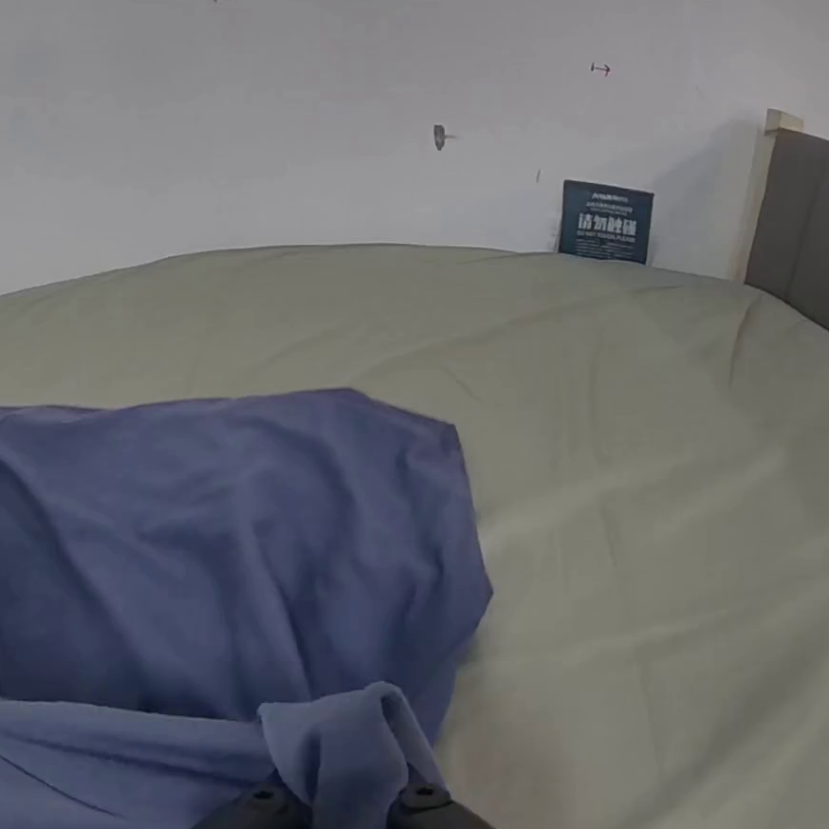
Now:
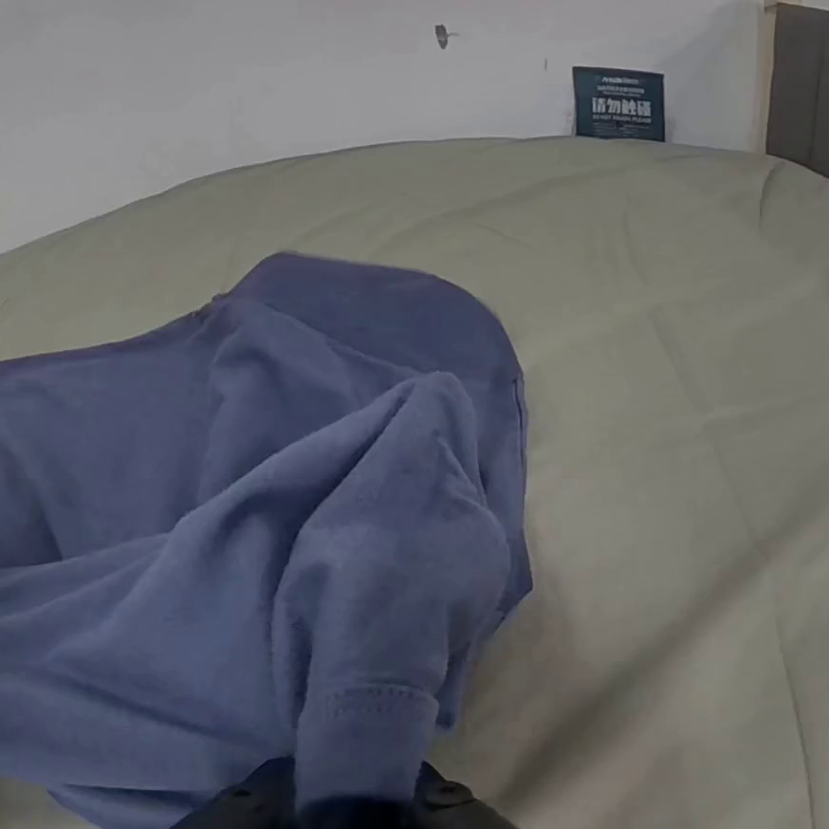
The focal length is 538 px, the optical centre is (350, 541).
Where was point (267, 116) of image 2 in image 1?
[256, 199]
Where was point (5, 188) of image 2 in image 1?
out of view
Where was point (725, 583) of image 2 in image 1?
[627, 817]
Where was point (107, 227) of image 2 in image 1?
[83, 298]
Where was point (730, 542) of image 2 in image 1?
[641, 773]
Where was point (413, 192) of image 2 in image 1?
[386, 315]
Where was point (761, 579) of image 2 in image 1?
[664, 812]
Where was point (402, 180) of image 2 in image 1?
[378, 298]
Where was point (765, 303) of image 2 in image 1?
[724, 485]
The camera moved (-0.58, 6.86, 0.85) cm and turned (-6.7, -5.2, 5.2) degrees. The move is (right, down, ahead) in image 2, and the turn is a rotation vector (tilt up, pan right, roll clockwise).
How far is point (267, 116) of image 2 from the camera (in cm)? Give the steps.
In image 1: (256, 199)
Lens distortion: too large to triangulate
Depth ≈ 74.0 cm
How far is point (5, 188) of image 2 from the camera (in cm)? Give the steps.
In image 1: out of view, so can't triangulate
Depth ≈ 80.2 cm
